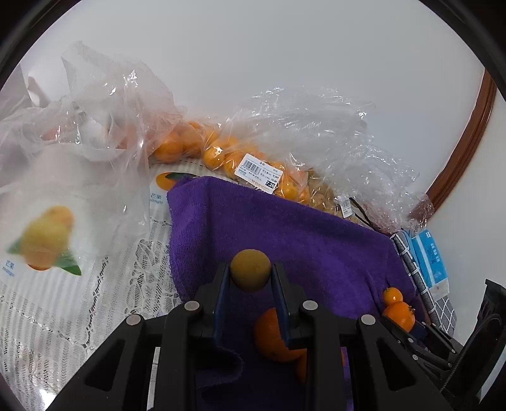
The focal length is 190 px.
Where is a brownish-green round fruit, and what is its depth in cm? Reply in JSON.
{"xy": [250, 266], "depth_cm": 11.2}
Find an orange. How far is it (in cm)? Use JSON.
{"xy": [269, 343], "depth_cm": 10.2}
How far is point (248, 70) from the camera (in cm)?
23.9
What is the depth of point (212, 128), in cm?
25.6
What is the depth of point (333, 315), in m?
0.068
